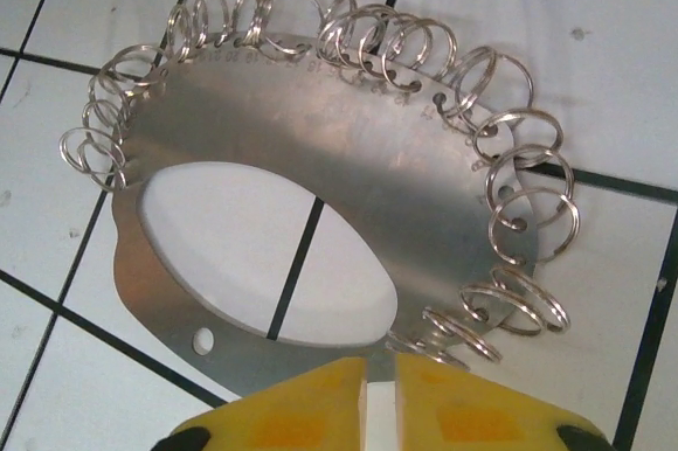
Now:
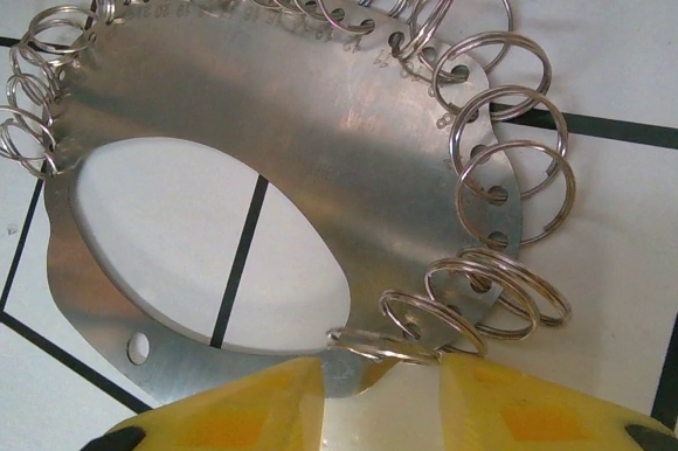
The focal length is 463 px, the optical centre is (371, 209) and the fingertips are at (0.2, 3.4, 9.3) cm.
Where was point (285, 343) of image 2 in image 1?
[336, 340]
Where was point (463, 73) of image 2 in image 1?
[493, 129]
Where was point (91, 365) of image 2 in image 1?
[152, 355]
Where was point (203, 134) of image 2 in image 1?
[266, 162]
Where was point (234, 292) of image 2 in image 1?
[289, 296]
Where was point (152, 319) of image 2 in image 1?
[215, 316]
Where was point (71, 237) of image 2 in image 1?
[138, 243]
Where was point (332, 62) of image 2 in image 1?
[385, 112]
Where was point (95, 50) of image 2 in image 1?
[166, 84]
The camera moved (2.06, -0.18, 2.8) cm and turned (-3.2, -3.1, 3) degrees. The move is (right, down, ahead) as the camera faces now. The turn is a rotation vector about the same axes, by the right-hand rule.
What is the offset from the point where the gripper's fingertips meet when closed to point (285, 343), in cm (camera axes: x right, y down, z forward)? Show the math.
In image 1: (336, 340)
Lens distortion: small
Corrected for the turn = (336, 340) rotated by (3.2, 3.1, -3) degrees = (368, 313)
Disparity in x = 368 - 285 = 83 px
Pixels from centre = 368 - 371 = -3 px
Depth = (focal length × move right - pixels from centre × move ahead) / disparity = (463 × 2.06 - (-3) × 2.8) / 83 = (953.78 - (-8.4)) / 83 = 962.18 / 83 = 11.6 cm
Right of the camera = (x - centre x) × depth / focal length = (285 - 371) × 11.6 / 463 = -2.2 cm
Down from the camera = (y - centre y) × depth / focal length = (343 - 209) × 11.6 / 463 = 3.4 cm
Offset = (right, down, depth) - fingertips = (-2.2, 3.4, 11.6) - (0.2, 3.4, 9.3) = (-2.4, 0.0, 2.3) cm
Would the fingertips close on that exact spot? no
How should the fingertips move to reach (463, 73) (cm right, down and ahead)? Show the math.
In image 1: (493, 129)
Lens distortion: small
Corrected for the turn = (493, 129) rotated by (3.2, 3.1, -3) degrees = (517, 93)
Disparity in x = 517 - 463 = 54 px
Pixels from centre = 517 - 371 = 146 px
Depth = (focal length × move right - pixels from centre × move ahead) / disparity = (463 × 2.06 - 146 × 2.8) / 54 = (953.78 - 408.8) / 54 = 544.98 / 54 = 10.1 cm
Right of the camera = (x - centre x) × depth / focal length = (463 - 371) × 10.1 / 463 = 2.0 cm
Down from the camera = (y - centre y) × depth / focal length = (73 - 209) × 10.1 / 463 = -3.0 cm
Offset = (right, down, depth) - fingertips = (2.0, -3.0, 10.1) - (0.2, 3.4, 9.3) = (1.8, -6.4, 0.8) cm
Would the fingertips close on that exact spot? no
